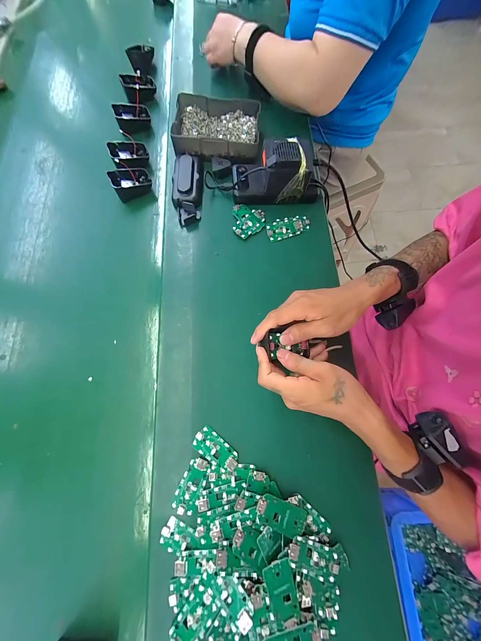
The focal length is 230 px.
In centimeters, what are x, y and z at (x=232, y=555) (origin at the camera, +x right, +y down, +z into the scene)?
(-0.9, 26.9, 26.9)

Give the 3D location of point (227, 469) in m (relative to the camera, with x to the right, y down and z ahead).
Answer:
(-0.016, 0.194, 0.305)

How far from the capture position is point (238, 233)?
16.10 inches

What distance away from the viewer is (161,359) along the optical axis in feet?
1.15

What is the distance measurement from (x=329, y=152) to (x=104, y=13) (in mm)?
757

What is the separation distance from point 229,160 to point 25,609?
2.608 ft

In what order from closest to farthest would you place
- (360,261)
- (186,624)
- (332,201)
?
(186,624) → (332,201) → (360,261)

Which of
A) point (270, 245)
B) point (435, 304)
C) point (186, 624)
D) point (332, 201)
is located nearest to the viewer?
point (186, 624)

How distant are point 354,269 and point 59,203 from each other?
122.4cm

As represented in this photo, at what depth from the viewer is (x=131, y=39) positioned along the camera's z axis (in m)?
0.71

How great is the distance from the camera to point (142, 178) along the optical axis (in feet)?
1.44

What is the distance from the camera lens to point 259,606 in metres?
0.25

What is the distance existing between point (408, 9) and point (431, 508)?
0.73m

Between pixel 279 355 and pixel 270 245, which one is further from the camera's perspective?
pixel 270 245

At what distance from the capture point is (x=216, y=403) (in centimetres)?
33.8

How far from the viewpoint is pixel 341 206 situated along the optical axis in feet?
2.59

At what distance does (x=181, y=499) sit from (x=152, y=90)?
2.465ft

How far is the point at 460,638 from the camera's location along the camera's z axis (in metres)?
0.50

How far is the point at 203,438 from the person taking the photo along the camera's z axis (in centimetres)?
31.6

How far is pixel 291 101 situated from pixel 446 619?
44.34 inches

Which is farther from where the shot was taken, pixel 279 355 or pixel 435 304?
pixel 435 304

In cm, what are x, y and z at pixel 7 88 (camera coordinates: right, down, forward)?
(-53.3, -53.1, 53.6)

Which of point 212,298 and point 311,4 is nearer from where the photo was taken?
point 212,298
